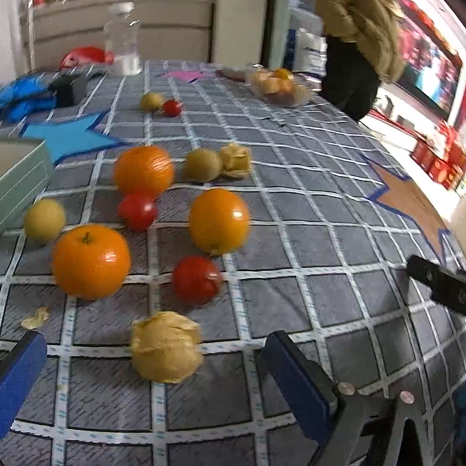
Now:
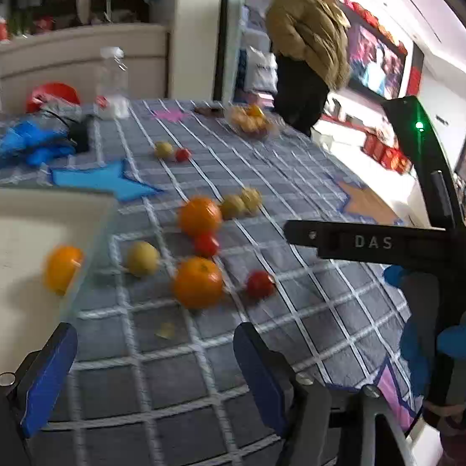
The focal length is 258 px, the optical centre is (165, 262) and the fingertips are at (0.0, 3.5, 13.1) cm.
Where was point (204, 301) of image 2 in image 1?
[81, 286]
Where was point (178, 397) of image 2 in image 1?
[16, 410]
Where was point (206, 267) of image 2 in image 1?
[91, 237]
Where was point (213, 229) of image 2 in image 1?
[159, 190]
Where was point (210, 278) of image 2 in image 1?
[98, 254]
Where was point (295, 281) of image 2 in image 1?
[269, 286]
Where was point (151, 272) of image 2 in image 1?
[49, 239]
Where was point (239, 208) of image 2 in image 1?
[212, 168]
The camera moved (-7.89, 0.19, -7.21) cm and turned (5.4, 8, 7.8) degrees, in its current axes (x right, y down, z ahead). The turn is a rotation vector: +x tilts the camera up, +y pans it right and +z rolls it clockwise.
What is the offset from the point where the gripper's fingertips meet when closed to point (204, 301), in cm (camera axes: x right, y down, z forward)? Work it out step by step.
Same point in image 1: (81, 286)
Lens distortion: small
With the camera's turn undone = (81, 286) rotated by (-5.4, -8, -7.8) degrees = (43, 328)
Parallax in x = 43 - 204 = -161 px
Pixels from centre = 43 - 165 = -122 px
Depth = (focal length * move right - pixels from centre * move ahead) / parallax = (258 * (-7.89) - (-122) * (-7.21)) / (-161) = (-2035.62 - 879.62) / (-161) = -2915.24 / (-161) = 18.1 cm
Right of the camera = (x - centre x) * depth / focal length = (204 - 165) * 18.1 / 258 = 2.7 cm
Down from the camera = (y - centre y) * depth / focal length = (301 - 262) * 18.1 / 258 = 2.7 cm
Offset = (right, down, depth) - fingertips = (2.7, 2.7, 18.1) - (0.0, 3.5, 13.1) = (2.7, -0.8, 5.0) cm
Between the fingers? no
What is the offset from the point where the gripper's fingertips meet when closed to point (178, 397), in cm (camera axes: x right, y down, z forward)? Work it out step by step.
Same point in image 1: (16, 410)
Lens distortion: too large to triangulate
Depth ≈ 14.6 cm
Right of the camera ≈ 0.8 cm
Down from the camera ≈ 8.5 cm
Offset = (right, down, depth) - fingertips = (0.8, 8.5, 14.6) - (0.0, 3.5, 13.1) = (0.8, 5.0, 1.5) cm
Between the fingers? no
